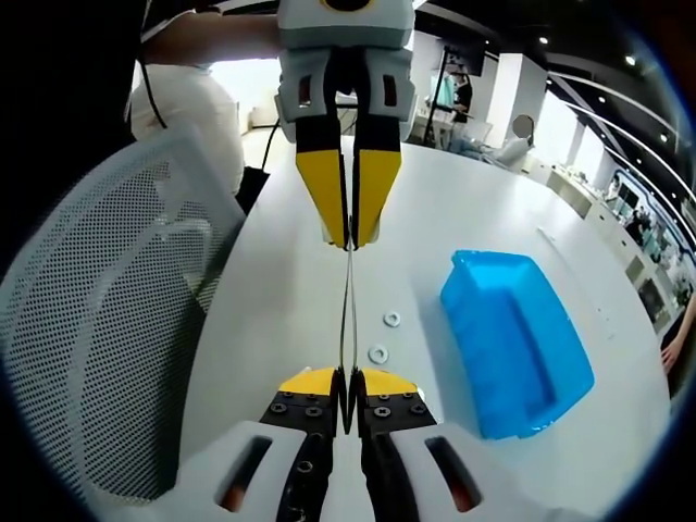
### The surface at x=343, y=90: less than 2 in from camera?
no

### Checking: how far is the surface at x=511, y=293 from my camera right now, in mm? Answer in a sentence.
The camera is separated from the surface at x=511, y=293 by 225 mm.

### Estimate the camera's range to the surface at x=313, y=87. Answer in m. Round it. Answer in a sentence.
The surface at x=313, y=87 lies at roughly 0.09 m from the camera.

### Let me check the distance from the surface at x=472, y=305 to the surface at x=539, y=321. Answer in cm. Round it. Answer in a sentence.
The 3D distance between the surface at x=472, y=305 and the surface at x=539, y=321 comes to 11 cm.

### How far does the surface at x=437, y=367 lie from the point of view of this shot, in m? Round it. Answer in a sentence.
In this image, the depth of the surface at x=437, y=367 is roughly 0.17 m.

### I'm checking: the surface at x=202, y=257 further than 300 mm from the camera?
no

